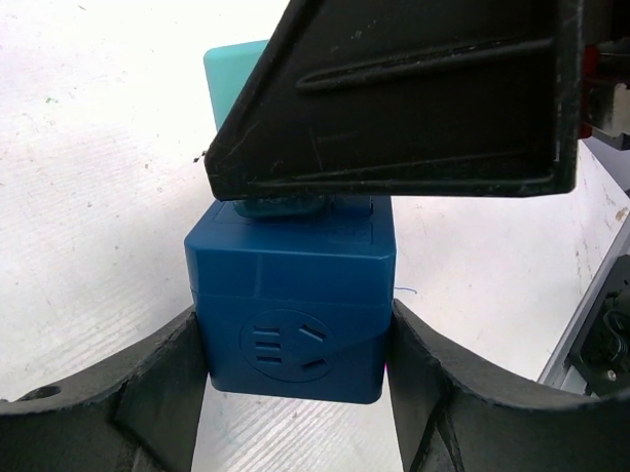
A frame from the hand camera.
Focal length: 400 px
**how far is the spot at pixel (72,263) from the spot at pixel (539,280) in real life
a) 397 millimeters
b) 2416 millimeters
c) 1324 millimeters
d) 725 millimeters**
a

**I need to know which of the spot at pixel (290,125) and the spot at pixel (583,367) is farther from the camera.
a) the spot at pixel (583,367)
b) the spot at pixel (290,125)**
a

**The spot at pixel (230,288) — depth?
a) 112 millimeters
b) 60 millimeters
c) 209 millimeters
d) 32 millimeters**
a

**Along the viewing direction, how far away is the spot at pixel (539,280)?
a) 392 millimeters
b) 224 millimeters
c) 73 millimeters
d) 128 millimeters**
a

